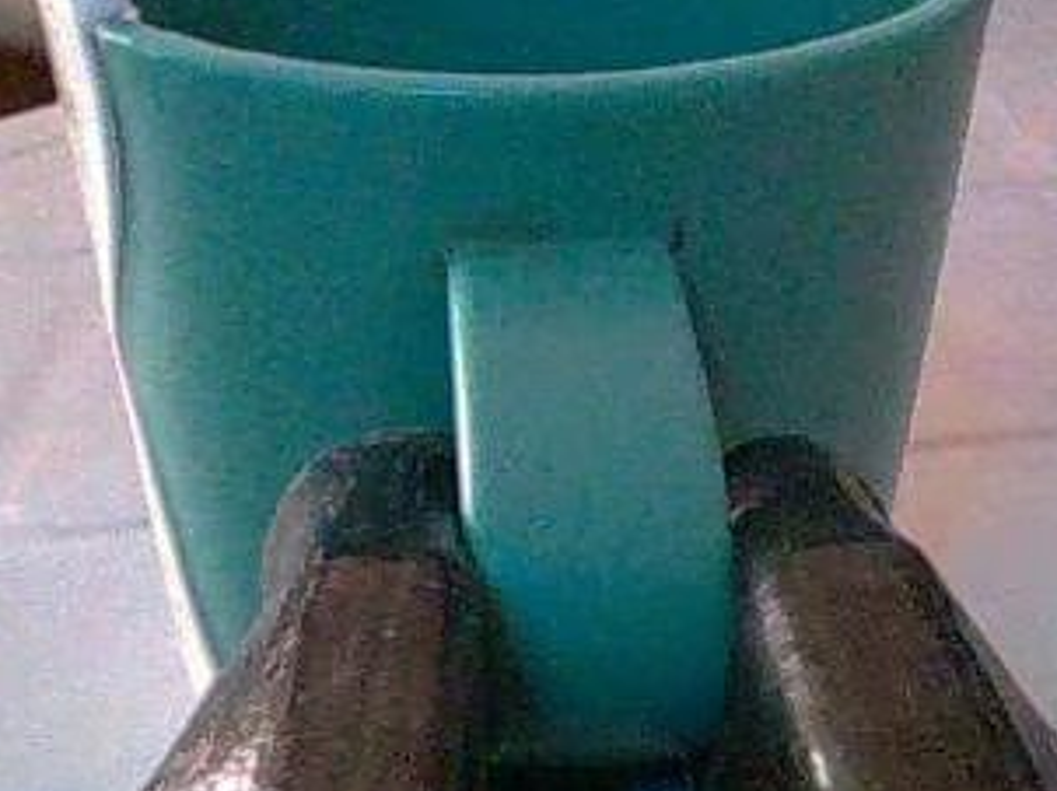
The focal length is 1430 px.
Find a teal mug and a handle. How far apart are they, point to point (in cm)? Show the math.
Teal mug: pixel (544, 148), depth ≈ 9.0 cm
Handle: pixel (582, 400), depth ≈ 8.3 cm
Offset across the image ≈ 1.6 cm
Depth offset = 9.0 − 8.3 = 0.7 cm
Straight-line distance = √(offset across the image² + depth offset²) = √(1.6² + 0.7²) = 1.7 cm
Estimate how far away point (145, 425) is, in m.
0.128
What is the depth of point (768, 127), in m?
0.095
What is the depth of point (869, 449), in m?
0.128
